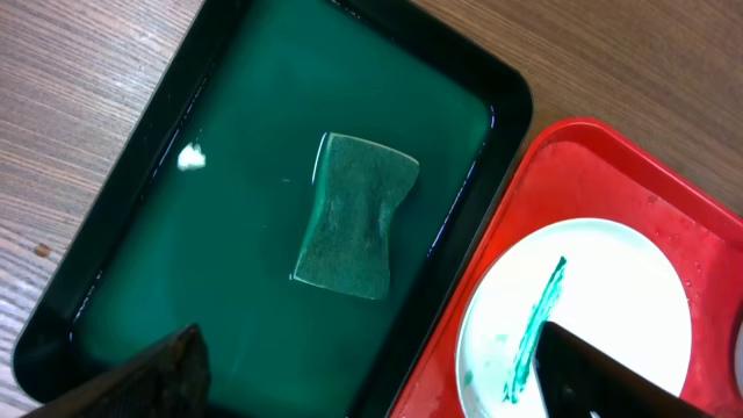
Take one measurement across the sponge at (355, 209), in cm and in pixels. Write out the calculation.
True size ≈ 8.7 cm
Endpoints: (334, 291), (373, 142)
Apparent size = √((373 − 334)² + (291 − 142)²) = 154 px
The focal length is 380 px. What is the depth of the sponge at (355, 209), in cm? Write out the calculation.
Depth = focal length × true size ÷ apparent size = 380 × 8.7 ÷ 154 = 21.5 cm
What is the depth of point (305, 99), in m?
0.23
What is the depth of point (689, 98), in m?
0.30
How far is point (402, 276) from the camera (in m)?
0.25
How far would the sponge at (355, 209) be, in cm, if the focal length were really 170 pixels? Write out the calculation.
Depth = focal length × true size ÷ apparent size = 170 × 8.7 ÷ 154 = 9.6 cm
